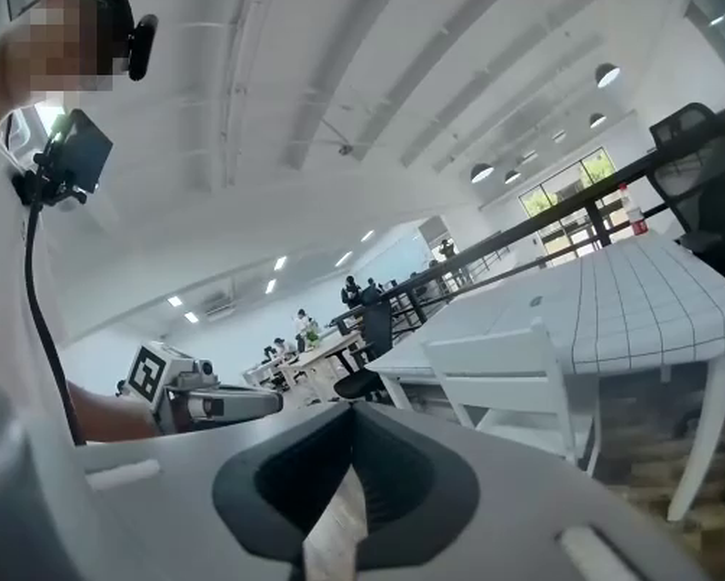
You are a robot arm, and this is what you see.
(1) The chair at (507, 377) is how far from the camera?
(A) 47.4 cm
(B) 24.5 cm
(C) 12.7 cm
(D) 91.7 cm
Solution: A
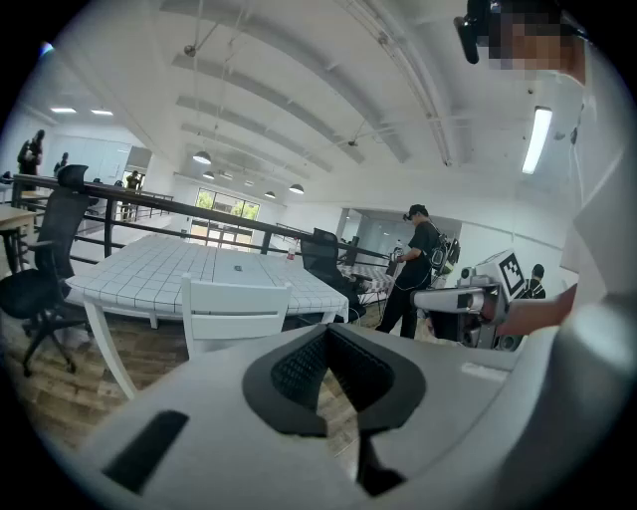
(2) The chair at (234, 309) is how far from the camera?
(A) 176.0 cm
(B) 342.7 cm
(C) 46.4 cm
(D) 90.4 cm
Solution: C
